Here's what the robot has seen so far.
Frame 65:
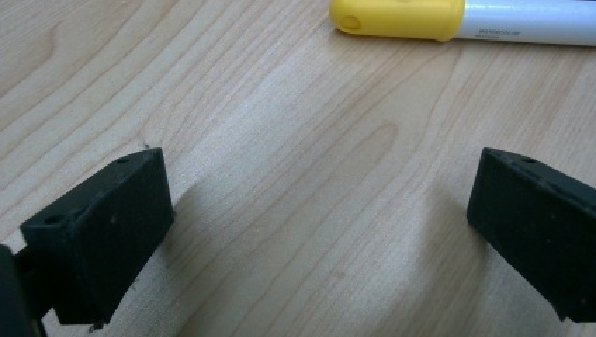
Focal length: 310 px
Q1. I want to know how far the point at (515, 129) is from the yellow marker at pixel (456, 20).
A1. 1.7 inches

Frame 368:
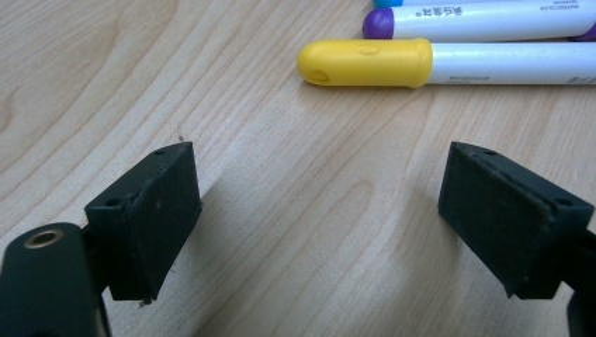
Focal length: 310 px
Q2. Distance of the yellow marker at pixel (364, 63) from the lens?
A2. 4.2 inches

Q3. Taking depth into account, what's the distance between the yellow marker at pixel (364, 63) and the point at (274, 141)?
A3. 1.6 inches

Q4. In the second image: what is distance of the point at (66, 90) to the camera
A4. 4.6 inches

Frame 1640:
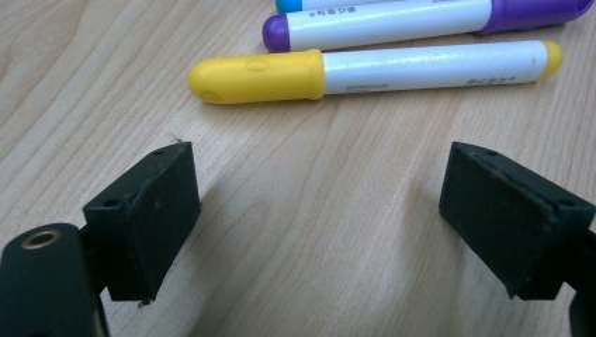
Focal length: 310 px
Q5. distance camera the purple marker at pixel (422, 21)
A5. 4.5 inches

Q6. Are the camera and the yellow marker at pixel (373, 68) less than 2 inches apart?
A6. Nope

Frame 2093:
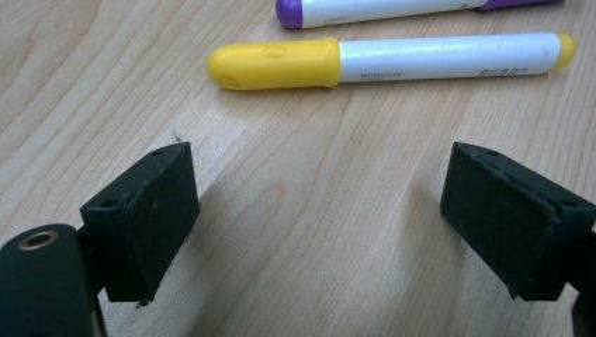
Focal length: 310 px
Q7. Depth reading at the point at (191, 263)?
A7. 3.6 inches

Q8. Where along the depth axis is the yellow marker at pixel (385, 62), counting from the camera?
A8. 4.2 inches

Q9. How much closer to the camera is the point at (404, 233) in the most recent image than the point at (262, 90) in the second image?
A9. 0.9 inches

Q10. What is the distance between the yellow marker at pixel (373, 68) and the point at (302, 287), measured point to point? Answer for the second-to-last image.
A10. 3.0 inches

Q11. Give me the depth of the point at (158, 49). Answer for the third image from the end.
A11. 5.0 inches

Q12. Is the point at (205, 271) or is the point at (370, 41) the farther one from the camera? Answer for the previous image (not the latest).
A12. The point at (370, 41)

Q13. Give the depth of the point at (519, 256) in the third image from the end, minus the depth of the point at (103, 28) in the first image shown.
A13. -2.4 inches

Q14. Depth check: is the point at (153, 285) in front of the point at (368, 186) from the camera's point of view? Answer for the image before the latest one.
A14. Yep

